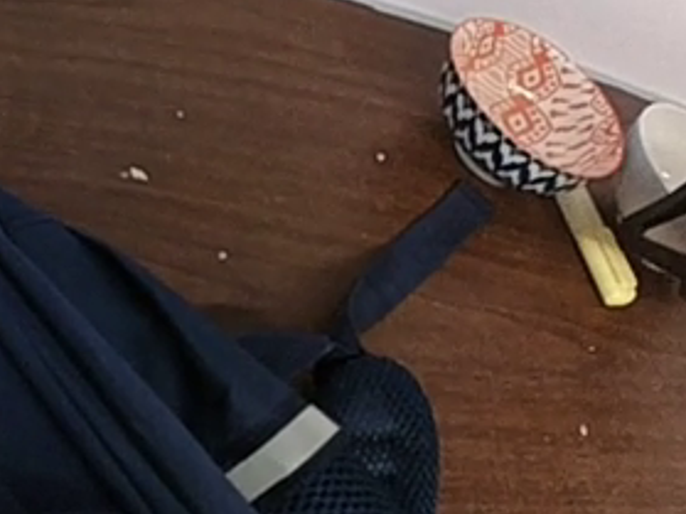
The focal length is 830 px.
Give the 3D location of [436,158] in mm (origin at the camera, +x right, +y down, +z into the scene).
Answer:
(53, -56, 468)

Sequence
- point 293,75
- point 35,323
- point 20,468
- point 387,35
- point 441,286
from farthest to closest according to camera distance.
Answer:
point 387,35
point 293,75
point 441,286
point 35,323
point 20,468

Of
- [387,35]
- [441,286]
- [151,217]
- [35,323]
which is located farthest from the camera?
[387,35]

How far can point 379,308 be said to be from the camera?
383 mm

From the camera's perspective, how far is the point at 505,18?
596mm

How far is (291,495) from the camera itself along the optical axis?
0.209 m

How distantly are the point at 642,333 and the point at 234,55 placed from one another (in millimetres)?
283

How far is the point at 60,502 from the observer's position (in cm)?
13.3

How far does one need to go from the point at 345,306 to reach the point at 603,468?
0.539ft

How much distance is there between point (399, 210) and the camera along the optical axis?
43.2 cm

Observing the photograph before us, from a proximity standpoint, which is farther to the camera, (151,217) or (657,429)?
(657,429)

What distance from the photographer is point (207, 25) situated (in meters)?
0.452

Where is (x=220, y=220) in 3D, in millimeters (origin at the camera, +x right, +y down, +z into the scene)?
(-56, -17, 378)

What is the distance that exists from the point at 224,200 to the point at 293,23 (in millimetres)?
154

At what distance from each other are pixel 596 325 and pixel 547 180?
0.088m

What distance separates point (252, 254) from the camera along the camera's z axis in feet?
1.228

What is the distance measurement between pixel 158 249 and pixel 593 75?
43.1 cm

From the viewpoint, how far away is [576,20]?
1.986ft

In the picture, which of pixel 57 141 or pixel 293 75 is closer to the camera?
pixel 57 141

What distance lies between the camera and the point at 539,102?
19.89 inches

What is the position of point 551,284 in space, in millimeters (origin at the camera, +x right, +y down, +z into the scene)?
(117, 14, 455)

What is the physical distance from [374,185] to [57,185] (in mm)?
166

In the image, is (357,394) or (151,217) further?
(151,217)
